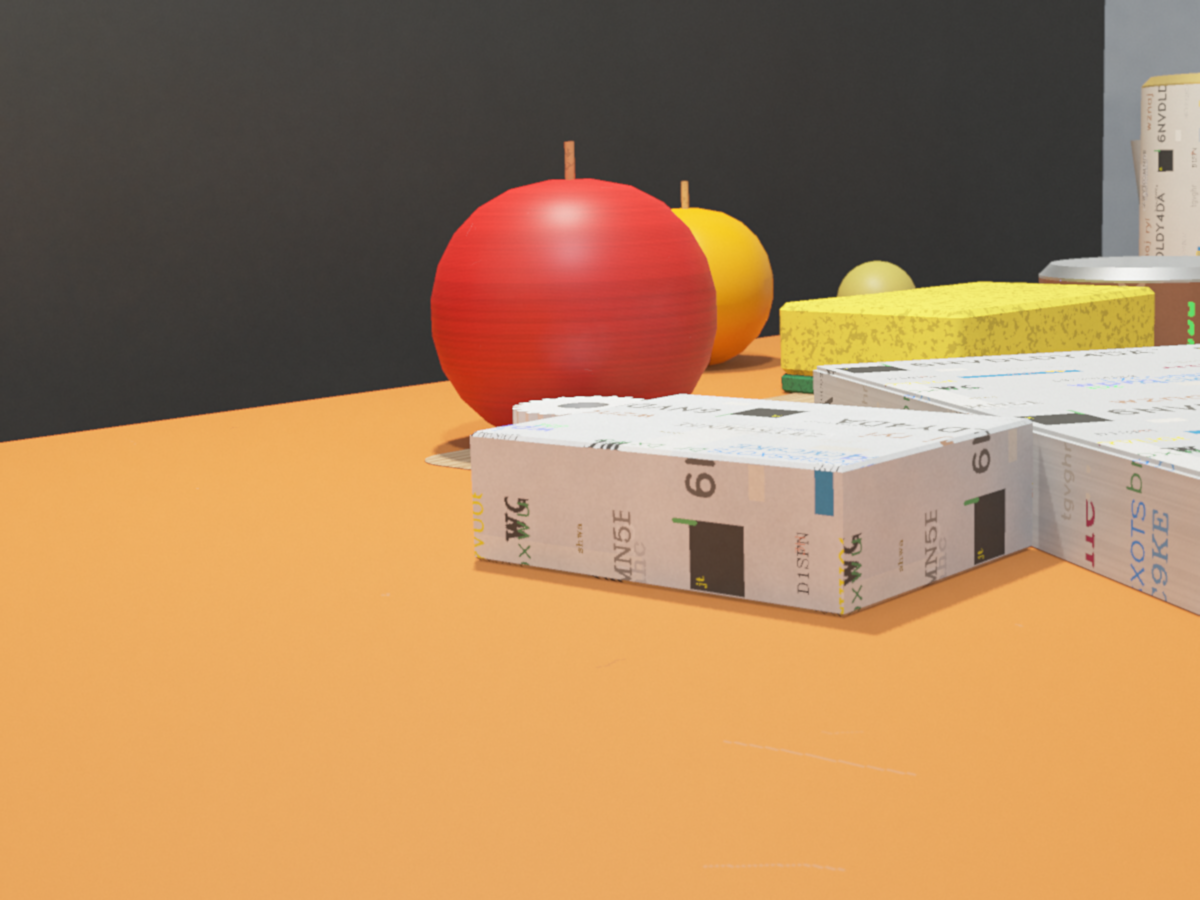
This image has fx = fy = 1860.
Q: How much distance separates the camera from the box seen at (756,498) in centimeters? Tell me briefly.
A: 31.8 centimetres or so.
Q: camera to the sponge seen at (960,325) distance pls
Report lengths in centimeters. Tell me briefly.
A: Approximately 56.0 centimetres.
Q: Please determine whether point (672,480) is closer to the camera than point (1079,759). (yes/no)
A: no
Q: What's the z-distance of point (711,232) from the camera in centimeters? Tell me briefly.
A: Point (711,232) sits about 67.4 centimetres away.
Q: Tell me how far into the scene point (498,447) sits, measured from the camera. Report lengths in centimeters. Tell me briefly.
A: Roughly 35.7 centimetres from the viewpoint.
